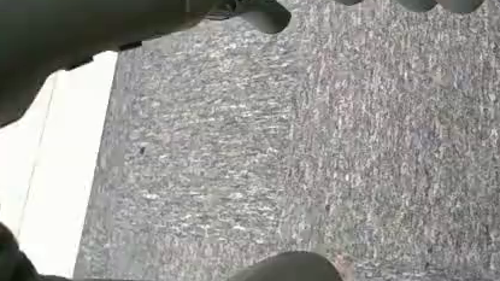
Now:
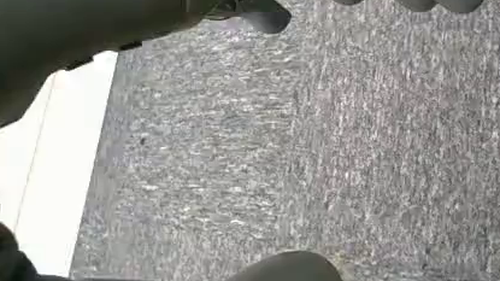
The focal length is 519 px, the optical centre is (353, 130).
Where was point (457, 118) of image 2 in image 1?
[456, 117]
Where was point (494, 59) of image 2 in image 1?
[491, 57]
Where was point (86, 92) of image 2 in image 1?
[84, 103]
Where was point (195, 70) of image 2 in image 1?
[193, 78]
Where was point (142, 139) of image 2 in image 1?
[142, 148]
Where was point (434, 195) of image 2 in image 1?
[435, 195]
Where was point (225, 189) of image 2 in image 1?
[226, 196]
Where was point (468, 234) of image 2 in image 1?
[469, 233]
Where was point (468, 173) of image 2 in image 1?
[468, 171]
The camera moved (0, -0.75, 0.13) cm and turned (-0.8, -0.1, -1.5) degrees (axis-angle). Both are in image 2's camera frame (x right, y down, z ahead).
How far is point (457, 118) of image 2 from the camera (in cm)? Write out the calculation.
Match in image 1: (456, 117)
Lens distortion: small
Corrected for the turn = (456, 117) rotated by (0.8, 0.1, 1.5) degrees = (457, 112)
Disparity in y = 112 - 118 = -6 px, too small to triangulate
Estimated depth: about 66.5 cm
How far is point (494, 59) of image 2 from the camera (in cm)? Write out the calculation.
Match in image 1: (491, 57)
Lens distortion: small
Corrected for the turn = (491, 57) rotated by (0.8, 0.1, 1.5) degrees = (494, 53)
Disparity in y = 53 - 59 = -6 px, too small to triangulate
Estimated depth: about 65.2 cm
